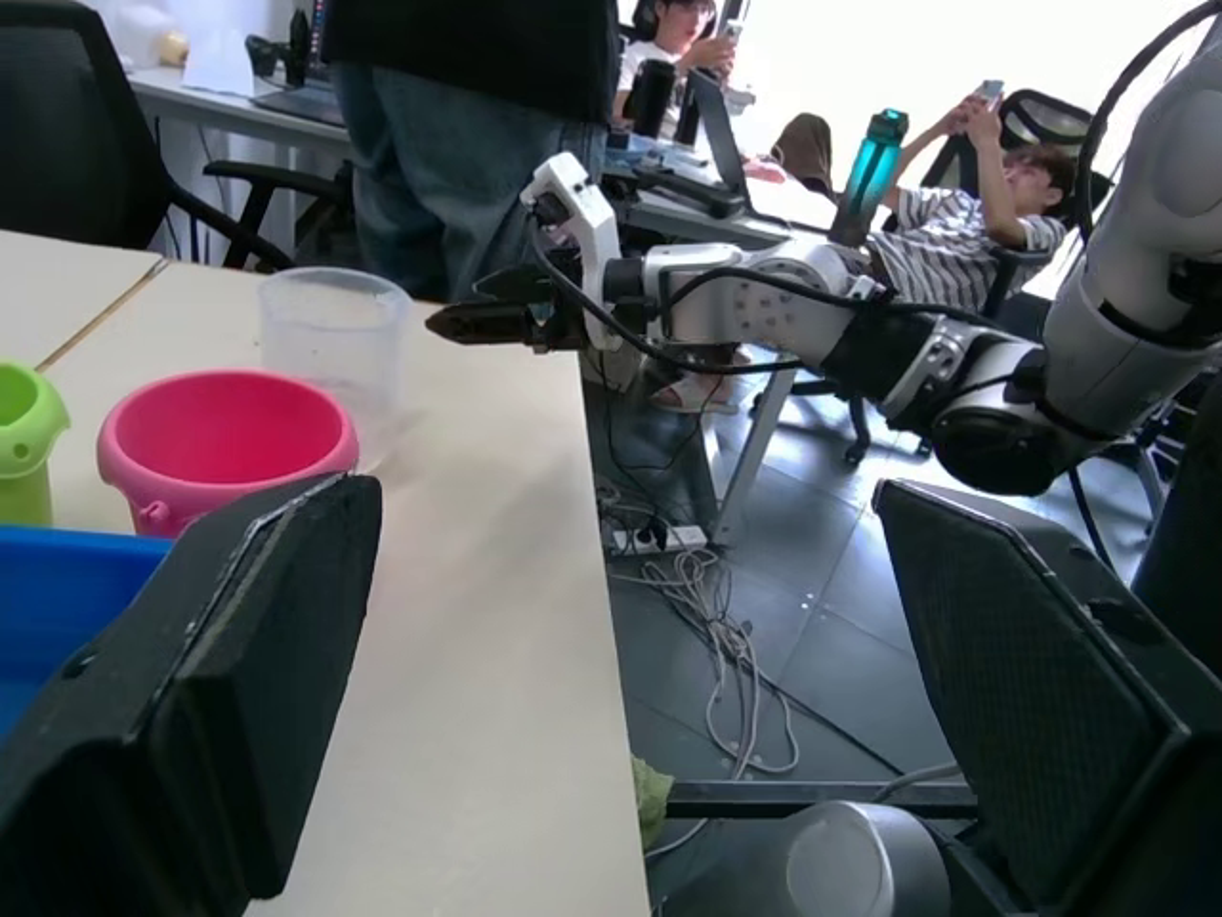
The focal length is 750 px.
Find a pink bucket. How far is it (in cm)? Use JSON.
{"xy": [176, 438], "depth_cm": 36.6}
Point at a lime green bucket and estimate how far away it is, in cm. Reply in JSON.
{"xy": [31, 405], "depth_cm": 34.3}
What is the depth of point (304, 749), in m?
0.07
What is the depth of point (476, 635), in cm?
39.2
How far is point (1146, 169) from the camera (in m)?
0.29
